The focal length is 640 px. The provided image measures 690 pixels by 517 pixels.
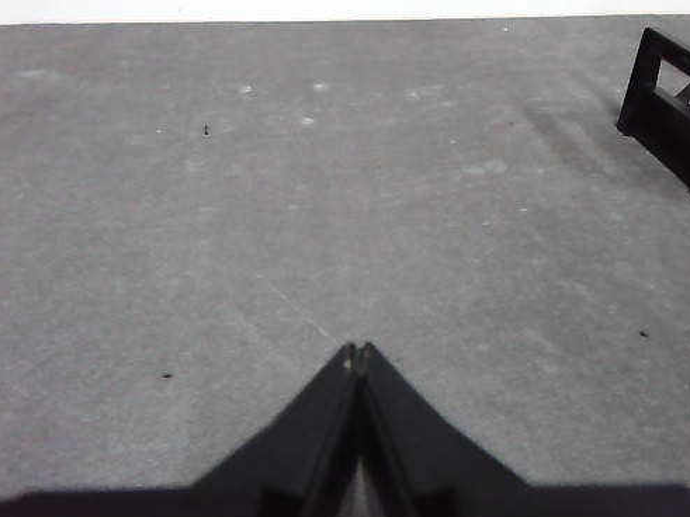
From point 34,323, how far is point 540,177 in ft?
1.025

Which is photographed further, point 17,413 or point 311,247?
point 311,247

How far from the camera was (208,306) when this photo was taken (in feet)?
1.033

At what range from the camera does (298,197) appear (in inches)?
15.68

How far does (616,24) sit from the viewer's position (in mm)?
703

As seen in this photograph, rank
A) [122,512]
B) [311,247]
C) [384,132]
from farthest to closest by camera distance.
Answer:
1. [384,132]
2. [311,247]
3. [122,512]

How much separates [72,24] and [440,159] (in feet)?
1.478

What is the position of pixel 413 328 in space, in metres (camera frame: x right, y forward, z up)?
(0.033, 0.305, -0.033)

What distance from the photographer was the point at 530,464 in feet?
0.803

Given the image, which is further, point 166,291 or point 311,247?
point 311,247

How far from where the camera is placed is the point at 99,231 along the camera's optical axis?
0.364m

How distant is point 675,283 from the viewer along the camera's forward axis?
335 millimetres

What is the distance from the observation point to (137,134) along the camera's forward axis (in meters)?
0.465

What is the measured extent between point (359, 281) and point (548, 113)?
0.888ft

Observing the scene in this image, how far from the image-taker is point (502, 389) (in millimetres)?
274

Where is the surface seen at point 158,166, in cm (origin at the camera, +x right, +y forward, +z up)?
(-12.4, 42.7, 6.2)

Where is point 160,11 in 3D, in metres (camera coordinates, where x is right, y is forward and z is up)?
(-0.195, 0.675, 0.262)

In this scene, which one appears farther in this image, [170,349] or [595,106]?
[595,106]

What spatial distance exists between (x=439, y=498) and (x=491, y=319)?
9.93 inches

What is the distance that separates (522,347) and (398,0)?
0.520 metres

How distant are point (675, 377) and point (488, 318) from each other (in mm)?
84

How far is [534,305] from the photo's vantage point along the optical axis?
0.319 meters

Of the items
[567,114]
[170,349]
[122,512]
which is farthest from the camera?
[567,114]
